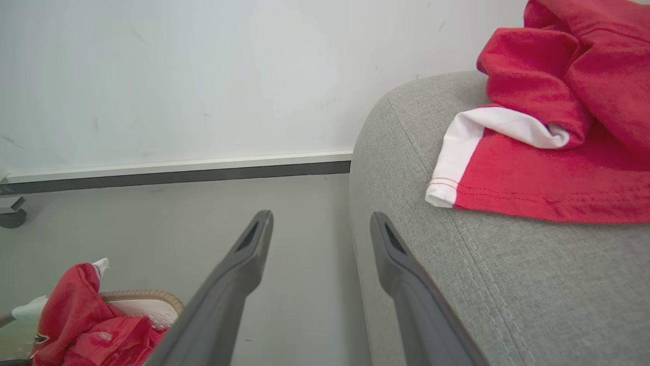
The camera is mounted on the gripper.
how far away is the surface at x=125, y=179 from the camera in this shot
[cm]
The camera is separated from the surface at x=125, y=179 by 67.2 centimetres.

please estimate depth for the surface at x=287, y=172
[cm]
The z-distance from the camera to the surface at x=287, y=172 is 68.8 centimetres.

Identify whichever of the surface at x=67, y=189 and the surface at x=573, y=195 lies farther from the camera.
In this photo, of the surface at x=67, y=189 and the surface at x=573, y=195, the more distant one is the surface at x=67, y=189.

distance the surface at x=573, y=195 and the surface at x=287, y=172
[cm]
The estimated distance from the surface at x=287, y=172 to the surface at x=573, y=195 is 61.1 centimetres.

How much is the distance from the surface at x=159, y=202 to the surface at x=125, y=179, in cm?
The actual distance between the surface at x=159, y=202 and the surface at x=125, y=179 is close to 14.2 centimetres.

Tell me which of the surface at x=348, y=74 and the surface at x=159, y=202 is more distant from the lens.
Comparing the surface at x=348, y=74 with the surface at x=159, y=202, the object at greater depth is the surface at x=159, y=202.

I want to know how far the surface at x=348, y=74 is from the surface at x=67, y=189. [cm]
The vector from the surface at x=348, y=74 to the surface at x=67, y=189 has a length of 82.5 centimetres.

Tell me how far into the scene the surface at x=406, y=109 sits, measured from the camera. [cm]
In camera coordinates, the surface at x=406, y=109 has a depth of 26.2 centimetres.

